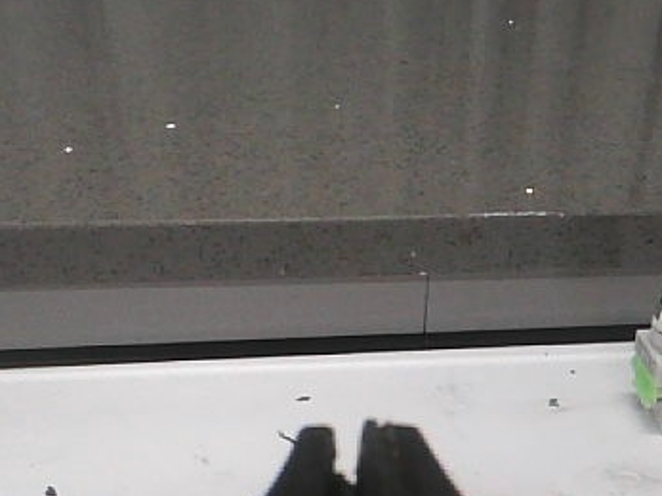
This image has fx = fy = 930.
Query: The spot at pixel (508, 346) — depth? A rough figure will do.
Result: 59 centimetres
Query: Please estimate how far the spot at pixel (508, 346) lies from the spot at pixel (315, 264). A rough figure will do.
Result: 14 centimetres
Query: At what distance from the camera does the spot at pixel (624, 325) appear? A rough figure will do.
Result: 59 centimetres
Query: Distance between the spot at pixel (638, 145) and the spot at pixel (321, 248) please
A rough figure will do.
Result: 24 centimetres
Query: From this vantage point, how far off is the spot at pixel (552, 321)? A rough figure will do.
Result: 59 centimetres
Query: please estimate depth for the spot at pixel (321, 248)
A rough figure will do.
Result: 54 centimetres
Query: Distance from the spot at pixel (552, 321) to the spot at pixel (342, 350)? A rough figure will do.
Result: 13 centimetres
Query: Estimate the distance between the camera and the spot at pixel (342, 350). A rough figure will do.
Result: 59 centimetres
